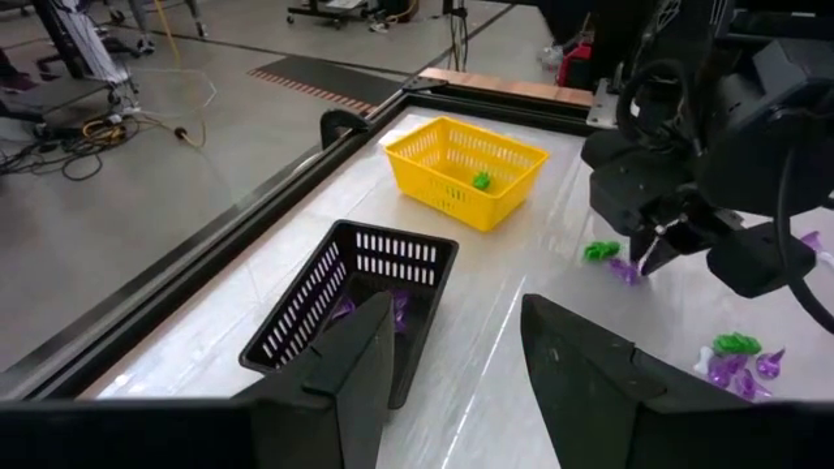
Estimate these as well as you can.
<question>Operator question: is the black basket at (372, 259) on the right of the gripper? (Y/N)</question>
<answer>N</answer>
<question>Check whether the yellow basket at (450, 150) sits less than 20 centimetres away from the jaw tips. (Y/N)</question>
<answer>N</answer>
<question>Forward gap along the tool axis between gripper tips and the black basket at (372, 259)? [cm]</question>
<answer>26</answer>
